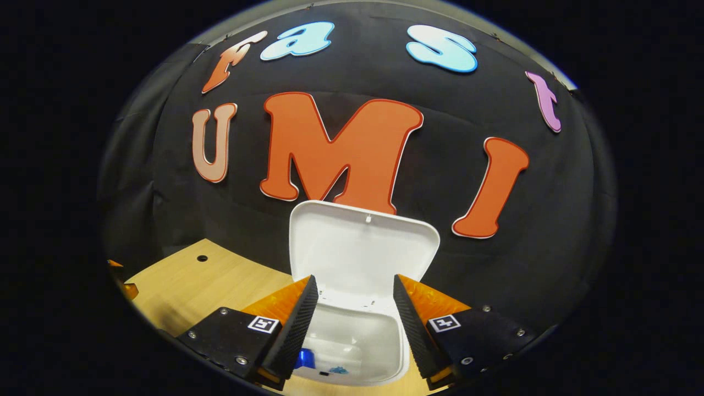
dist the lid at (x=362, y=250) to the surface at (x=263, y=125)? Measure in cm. 37.2 centimeters.
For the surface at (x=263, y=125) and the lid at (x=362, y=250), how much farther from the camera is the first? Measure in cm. 12.9 centimeters.
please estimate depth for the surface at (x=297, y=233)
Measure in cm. 21.6 centimeters.
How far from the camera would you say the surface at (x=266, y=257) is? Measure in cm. 55.6 centimeters.
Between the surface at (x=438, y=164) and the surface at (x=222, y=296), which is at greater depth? The surface at (x=222, y=296).
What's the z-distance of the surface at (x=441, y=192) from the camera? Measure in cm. 34.1 centimeters.
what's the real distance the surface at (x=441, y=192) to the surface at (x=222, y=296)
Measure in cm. 75.5 centimeters.
